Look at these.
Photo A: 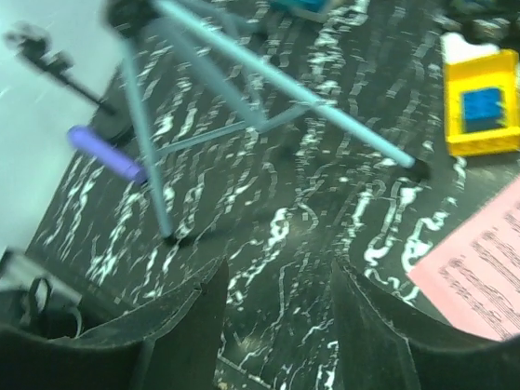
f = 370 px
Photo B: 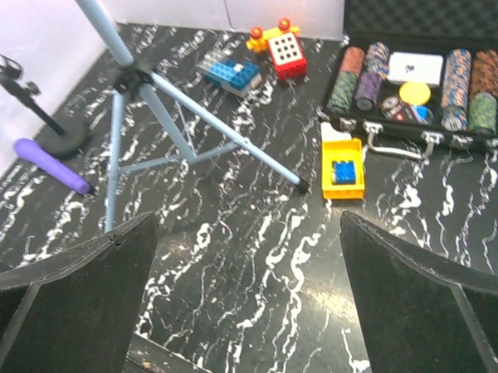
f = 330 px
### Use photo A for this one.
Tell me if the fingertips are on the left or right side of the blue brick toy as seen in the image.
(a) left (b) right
a

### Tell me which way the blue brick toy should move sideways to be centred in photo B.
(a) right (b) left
b

